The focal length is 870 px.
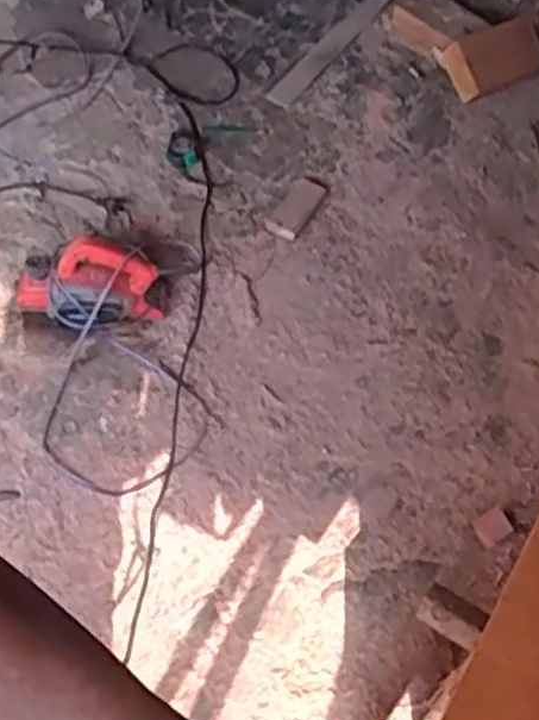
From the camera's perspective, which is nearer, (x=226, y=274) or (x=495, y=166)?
(x=226, y=274)

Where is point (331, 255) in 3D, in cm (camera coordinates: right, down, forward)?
(12.4, -20.9, 175.6)

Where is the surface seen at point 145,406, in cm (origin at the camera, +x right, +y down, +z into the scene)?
(-21.7, 8.2, 153.6)

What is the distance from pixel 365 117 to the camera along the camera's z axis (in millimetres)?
1970

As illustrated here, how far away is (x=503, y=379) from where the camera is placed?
1623mm

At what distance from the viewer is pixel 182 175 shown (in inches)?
72.55

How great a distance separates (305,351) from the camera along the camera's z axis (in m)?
1.63

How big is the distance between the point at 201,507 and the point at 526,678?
0.97 metres

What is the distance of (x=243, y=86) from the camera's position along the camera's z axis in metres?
2.03

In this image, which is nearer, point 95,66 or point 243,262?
point 243,262

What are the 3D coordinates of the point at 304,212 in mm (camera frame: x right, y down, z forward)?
(72, -302, 1813)

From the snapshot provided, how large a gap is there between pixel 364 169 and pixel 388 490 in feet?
2.44

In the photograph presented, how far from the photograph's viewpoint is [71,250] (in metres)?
1.54

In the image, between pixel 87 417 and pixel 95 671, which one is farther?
pixel 87 417

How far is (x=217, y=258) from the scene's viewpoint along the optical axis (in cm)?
174.6

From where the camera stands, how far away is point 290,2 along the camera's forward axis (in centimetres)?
222.1

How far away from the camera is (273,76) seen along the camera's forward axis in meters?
2.03

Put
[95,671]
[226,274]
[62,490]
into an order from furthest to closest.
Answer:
1. [226,274]
2. [62,490]
3. [95,671]

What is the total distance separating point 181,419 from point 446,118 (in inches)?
38.68

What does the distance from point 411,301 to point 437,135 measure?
1.568 ft

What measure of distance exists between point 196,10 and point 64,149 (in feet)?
1.71

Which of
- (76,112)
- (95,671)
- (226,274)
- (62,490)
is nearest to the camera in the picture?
(95,671)

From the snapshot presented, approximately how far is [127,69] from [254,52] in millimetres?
306
